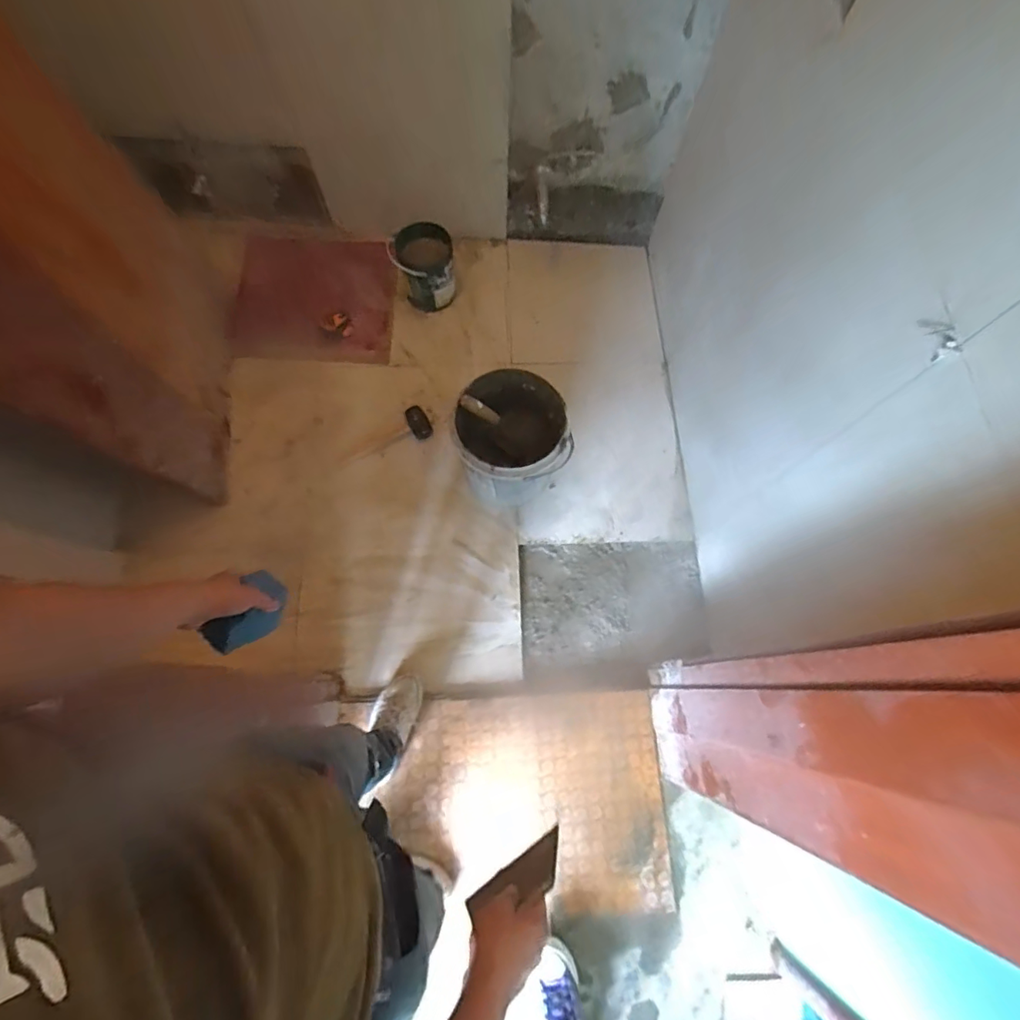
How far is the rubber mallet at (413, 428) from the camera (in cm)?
152.9
